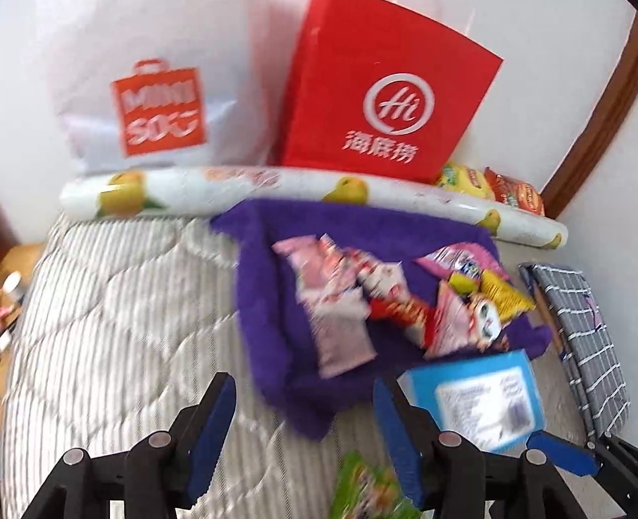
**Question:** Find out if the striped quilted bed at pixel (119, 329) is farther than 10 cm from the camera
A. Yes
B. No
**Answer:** A

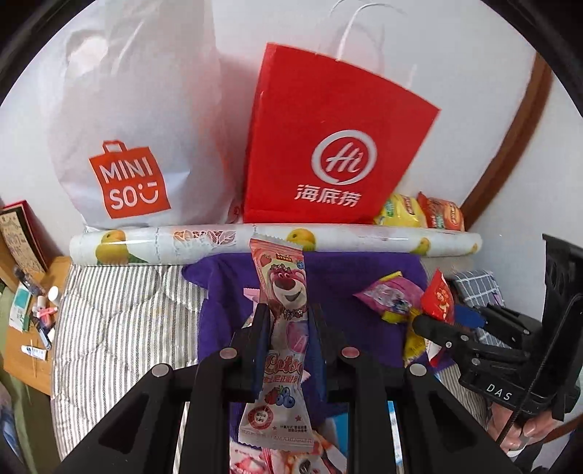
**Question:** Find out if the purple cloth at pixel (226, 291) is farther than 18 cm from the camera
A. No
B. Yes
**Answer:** B

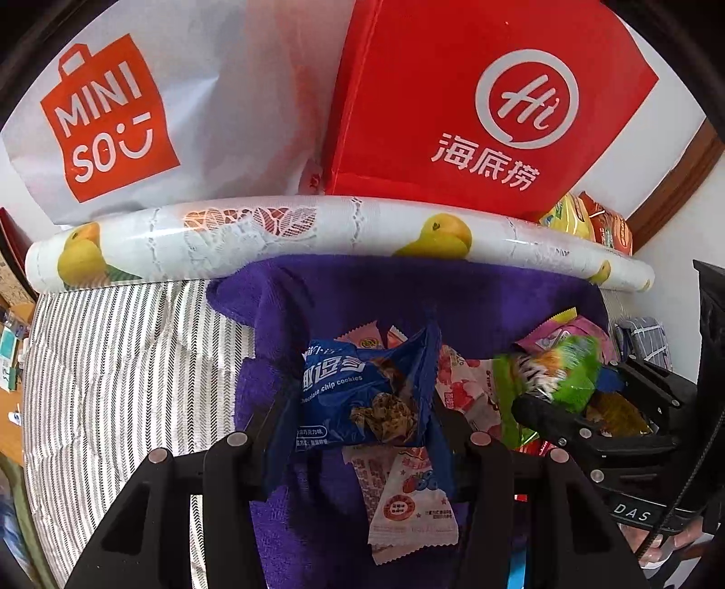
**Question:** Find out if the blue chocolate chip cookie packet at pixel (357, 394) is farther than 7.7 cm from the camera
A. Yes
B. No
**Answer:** A

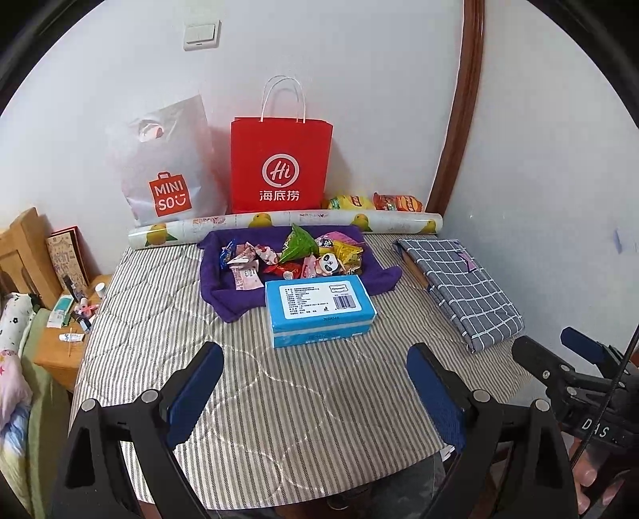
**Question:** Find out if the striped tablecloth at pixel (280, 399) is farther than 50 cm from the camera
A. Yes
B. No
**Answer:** B

